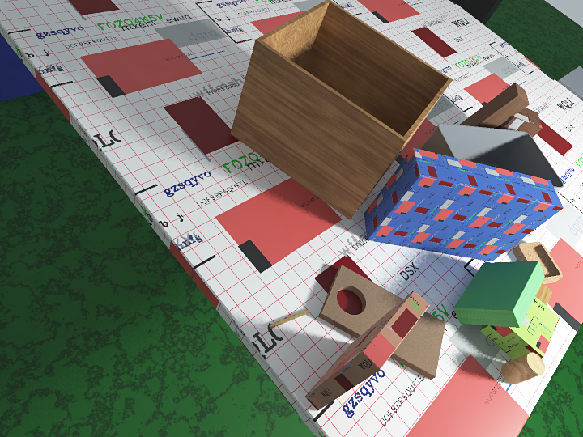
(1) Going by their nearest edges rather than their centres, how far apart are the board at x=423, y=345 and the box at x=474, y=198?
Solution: 3.1 inches
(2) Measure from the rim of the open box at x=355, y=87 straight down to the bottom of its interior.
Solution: 7.1 inches
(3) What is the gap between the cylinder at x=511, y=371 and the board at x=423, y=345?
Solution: 4.1 inches
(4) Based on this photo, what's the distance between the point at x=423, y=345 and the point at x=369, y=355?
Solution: 9.6 inches
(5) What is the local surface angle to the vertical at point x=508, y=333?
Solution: 1°
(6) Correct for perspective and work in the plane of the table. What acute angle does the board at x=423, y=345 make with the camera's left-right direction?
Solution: 24°
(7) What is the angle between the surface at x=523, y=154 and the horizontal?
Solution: 90°
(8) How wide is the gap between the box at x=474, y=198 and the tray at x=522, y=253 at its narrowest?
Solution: 2.3 inches
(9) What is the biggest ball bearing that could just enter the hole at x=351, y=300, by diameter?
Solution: 1.8 inches
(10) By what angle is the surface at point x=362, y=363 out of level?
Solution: 90°
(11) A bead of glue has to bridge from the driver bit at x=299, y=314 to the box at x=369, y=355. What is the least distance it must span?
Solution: 2.7 inches
